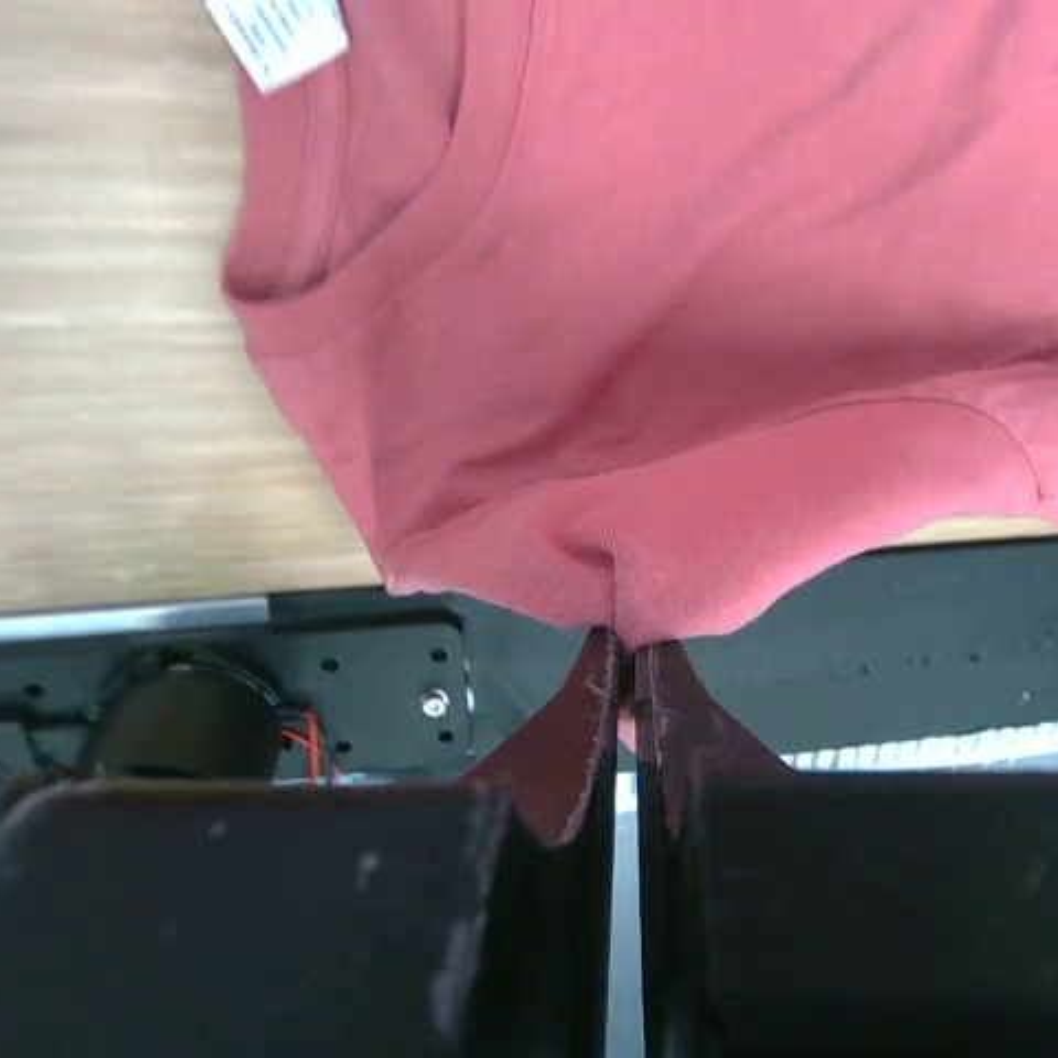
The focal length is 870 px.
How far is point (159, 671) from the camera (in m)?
0.309
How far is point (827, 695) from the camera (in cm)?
39.6
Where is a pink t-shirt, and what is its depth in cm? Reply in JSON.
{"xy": [644, 307], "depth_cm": 29.7}
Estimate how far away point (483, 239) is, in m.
0.275
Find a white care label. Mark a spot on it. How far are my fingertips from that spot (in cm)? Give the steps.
Where the fingertips would meet: pixel (634, 640), depth ~ 14.9 cm
White care label: pixel (283, 42), depth ~ 23.7 cm
Ahead = object depth - fingertip depth = 23.7 - 14.9 = 8.8 cm
Right of the fingertips ~ -9.9 cm
Down from the fingertips ~ -15.4 cm
Distance = sqrt(ahead**2 + right**2 + down**2) = sqrt(8.8**2 + (-9.9)**2 + (-15.4)**2) = 20.3 cm
